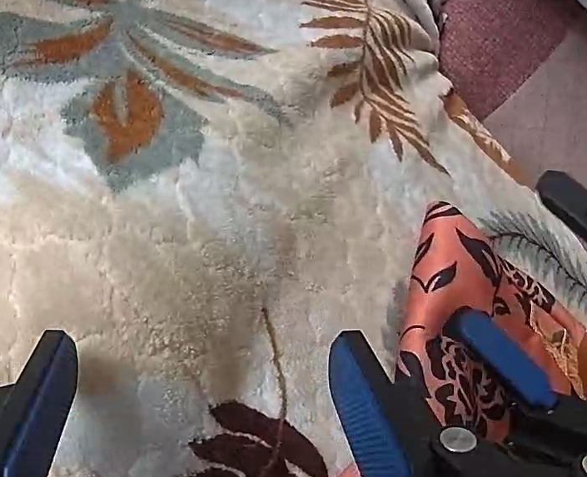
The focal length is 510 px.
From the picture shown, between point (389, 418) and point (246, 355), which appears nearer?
point (389, 418)

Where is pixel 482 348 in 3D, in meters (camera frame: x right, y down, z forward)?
(0.089, 0.051, 0.223)

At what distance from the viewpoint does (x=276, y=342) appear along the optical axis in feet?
0.644

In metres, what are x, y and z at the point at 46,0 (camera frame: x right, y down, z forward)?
(-0.109, -0.108, 0.194)

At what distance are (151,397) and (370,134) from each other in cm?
21.4

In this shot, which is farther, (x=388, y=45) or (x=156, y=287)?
(x=388, y=45)

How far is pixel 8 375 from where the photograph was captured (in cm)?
11.8

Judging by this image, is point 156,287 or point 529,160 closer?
point 156,287

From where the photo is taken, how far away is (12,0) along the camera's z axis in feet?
0.601

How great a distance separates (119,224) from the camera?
150 mm

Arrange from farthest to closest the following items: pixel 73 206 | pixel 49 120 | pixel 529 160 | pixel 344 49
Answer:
pixel 529 160, pixel 344 49, pixel 49 120, pixel 73 206

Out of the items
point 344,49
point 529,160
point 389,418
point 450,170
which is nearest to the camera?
point 389,418

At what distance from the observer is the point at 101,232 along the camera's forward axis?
0.144 m

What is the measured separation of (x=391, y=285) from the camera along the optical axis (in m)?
0.258

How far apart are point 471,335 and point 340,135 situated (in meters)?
0.129

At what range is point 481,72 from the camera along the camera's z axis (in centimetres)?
45.9

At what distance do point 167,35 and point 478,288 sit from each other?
7.98 inches

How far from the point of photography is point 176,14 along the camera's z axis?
0.790ft

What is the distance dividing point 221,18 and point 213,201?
0.420 ft

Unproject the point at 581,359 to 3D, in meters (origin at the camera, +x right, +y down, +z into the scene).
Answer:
(0.222, 0.092, 0.338)

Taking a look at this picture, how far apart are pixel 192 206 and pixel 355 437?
0.104m

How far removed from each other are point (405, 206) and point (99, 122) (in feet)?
0.596

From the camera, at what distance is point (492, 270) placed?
0.887 feet
